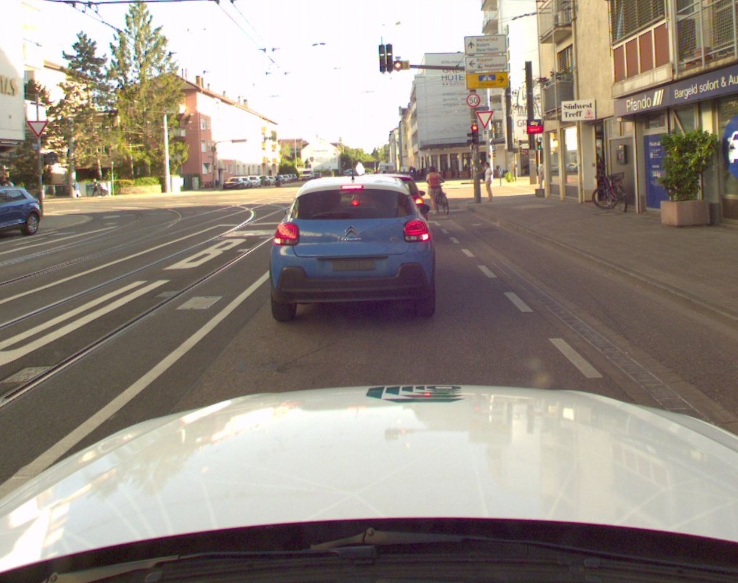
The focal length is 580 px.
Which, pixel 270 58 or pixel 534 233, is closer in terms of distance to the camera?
pixel 534 233

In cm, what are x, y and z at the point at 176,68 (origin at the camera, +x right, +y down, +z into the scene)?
(-2028, -2309, 5897)

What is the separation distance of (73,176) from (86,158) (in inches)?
96.5

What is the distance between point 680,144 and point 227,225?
486 inches

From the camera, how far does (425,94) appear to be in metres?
70.3

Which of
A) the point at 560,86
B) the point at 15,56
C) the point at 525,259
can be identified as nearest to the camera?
the point at 525,259

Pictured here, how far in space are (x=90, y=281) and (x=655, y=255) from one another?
27.5 ft

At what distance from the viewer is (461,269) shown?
8.87 metres

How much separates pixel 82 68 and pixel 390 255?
63764mm

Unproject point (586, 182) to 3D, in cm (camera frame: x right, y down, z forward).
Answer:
(709, -347, 1809)

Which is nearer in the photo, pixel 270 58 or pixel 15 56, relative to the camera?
pixel 270 58

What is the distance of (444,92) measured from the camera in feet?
230

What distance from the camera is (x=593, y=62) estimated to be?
1612 cm

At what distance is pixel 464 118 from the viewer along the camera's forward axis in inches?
2783

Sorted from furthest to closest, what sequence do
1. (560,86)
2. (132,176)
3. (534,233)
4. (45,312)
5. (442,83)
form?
(442,83), (132,176), (560,86), (534,233), (45,312)

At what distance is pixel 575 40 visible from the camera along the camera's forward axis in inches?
679

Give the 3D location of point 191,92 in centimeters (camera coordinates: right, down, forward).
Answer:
(-2120, -2367, 6774)

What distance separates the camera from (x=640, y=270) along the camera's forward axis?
24.4ft

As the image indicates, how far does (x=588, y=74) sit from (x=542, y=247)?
29.8 feet

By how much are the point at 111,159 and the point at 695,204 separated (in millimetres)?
70162

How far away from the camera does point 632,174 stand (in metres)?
14.7

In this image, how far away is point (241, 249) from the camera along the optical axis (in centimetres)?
1190

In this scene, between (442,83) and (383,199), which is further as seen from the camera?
(442,83)
